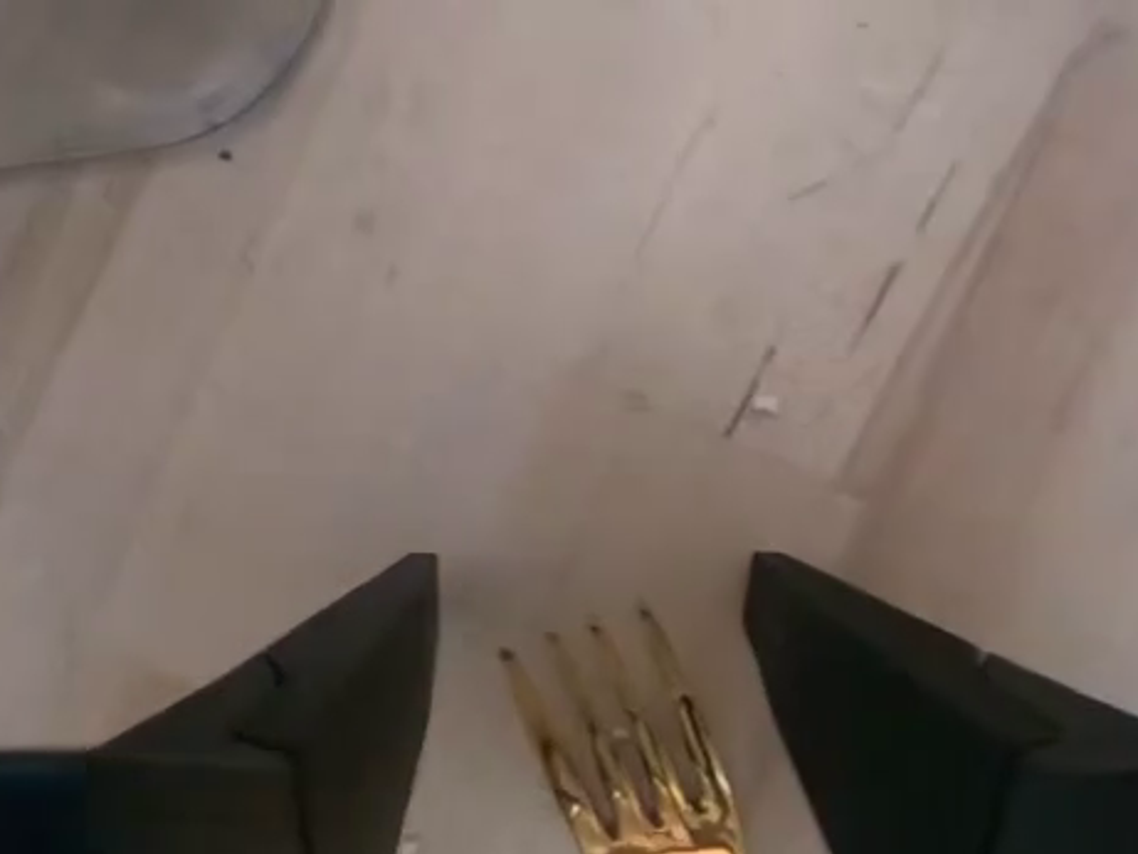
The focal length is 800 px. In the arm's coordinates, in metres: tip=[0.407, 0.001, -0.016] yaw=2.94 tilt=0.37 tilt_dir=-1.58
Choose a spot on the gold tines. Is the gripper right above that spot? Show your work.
Gold tines: at (638, 751)
Spot straight below the gripper: (601, 590)
Gap right in the image ≈ 0.005 m
Gap up in the image ≈ -0.019 m
Image right, in the arm's axes = (cos(yaw), sin(yaw)) = (cos(2.94), sin(2.94)) = (-0.980, 0.200)
Image up, in the arm's axes = (-sin(yaw), cos(yaw)) = (-0.200, -0.980)
Move = gap right * image right + gap up * image up = 0.005 * (-0.980, 0.200) + (-0.019) * (-0.200, -0.980) = (-0.001, 0.020) m
New position = tip + move = (0.407, 0.001) + (-0.001, 0.020) = (0.406, 0.021) m
Distance to move = sqrt((-0.001)^2 + 0.020^2) = 0.02002 m
Lined up (within 0.02 m)? 0.02002 >= 0.02, so no
